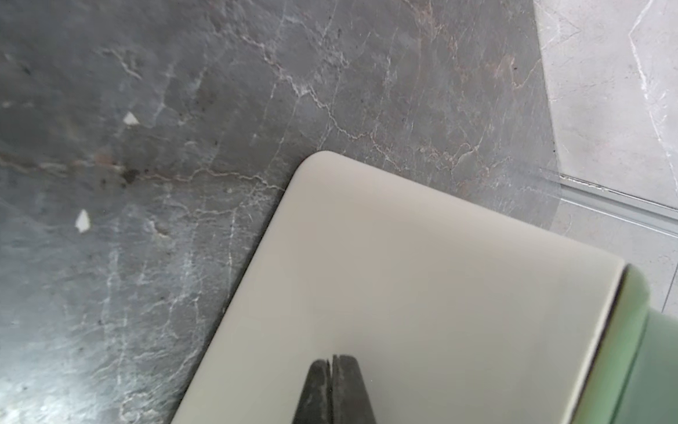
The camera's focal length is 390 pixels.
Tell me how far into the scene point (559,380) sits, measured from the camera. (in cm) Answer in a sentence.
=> I'd say 8.6 cm.
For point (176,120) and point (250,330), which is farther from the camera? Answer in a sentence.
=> The more distant is point (250,330).
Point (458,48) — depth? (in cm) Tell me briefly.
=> Roughly 20.2 cm.
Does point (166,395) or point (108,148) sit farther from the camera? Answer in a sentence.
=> Point (166,395) is more distant.
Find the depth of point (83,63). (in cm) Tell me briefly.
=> 7.7 cm, roughly.
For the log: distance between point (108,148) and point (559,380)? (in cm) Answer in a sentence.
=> I get 10.8 cm.
